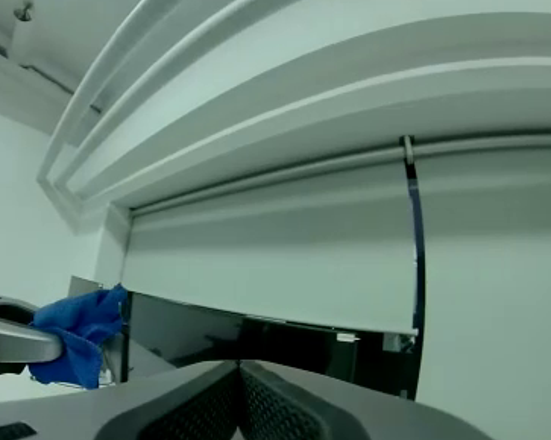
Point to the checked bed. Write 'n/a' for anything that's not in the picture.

n/a

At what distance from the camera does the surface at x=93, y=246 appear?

1433 mm

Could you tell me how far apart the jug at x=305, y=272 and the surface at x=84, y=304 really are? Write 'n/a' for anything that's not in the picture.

n/a

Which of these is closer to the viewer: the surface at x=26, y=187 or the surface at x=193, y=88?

The surface at x=193, y=88

